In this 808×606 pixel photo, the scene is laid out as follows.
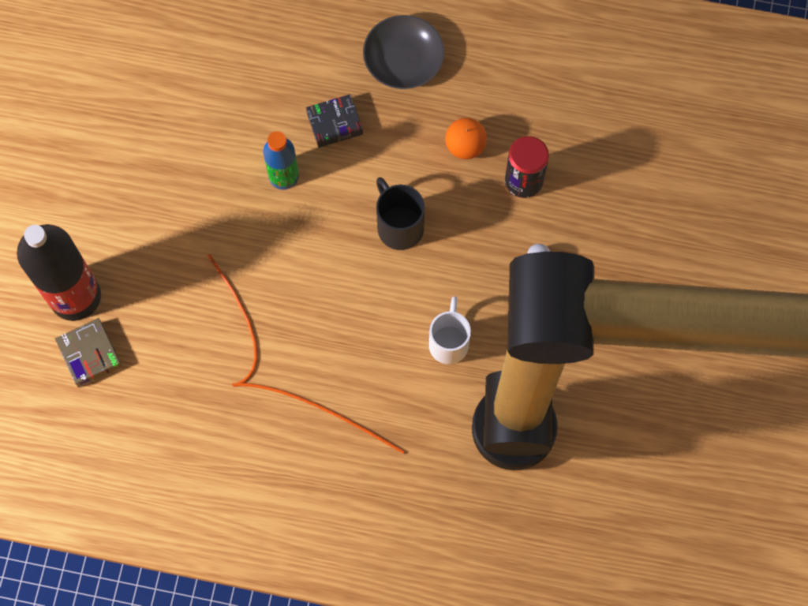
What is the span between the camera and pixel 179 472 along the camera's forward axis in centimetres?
265.1

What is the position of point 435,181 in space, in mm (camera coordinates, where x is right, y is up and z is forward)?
(55, 208, 2796)

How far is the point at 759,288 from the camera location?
107.82 inches

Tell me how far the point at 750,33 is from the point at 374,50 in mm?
659

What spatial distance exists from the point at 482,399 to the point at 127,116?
2.599 feet

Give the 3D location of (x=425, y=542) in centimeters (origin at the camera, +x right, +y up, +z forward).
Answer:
(3.5, -38.2, 261.7)

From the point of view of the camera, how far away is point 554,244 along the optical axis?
2.76 meters

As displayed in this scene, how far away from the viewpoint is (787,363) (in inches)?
106.34

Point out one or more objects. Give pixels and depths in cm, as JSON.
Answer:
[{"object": "can", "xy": [526, 166], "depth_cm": 267.2}, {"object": "mug", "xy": [399, 215], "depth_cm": 277.3}]

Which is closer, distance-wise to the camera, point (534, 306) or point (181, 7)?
point (534, 306)

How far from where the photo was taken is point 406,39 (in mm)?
2868

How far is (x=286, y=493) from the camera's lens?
8.663ft

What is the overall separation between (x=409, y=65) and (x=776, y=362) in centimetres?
80.7

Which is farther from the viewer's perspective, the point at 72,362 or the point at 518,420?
the point at 72,362

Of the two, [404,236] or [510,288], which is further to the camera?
[404,236]

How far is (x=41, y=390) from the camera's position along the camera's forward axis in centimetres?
269.1

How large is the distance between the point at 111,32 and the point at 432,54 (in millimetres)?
564

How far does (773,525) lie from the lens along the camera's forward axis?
262.3 centimetres
